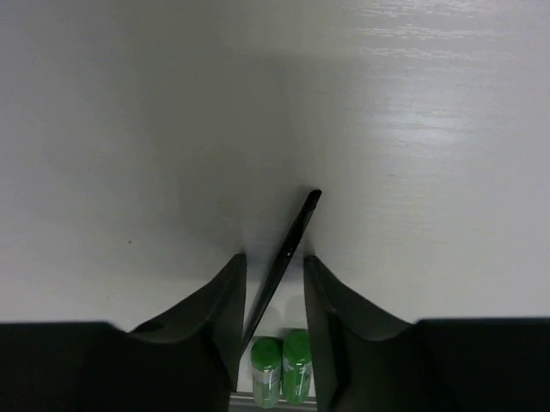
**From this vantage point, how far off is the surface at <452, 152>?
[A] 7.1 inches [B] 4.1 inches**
B

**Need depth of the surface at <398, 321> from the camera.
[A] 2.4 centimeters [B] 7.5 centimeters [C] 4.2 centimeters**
B

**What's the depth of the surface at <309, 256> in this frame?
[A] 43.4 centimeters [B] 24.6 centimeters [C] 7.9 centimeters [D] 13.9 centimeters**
D

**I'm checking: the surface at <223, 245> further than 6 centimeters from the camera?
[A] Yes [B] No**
A

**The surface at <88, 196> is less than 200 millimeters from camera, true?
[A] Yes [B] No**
A

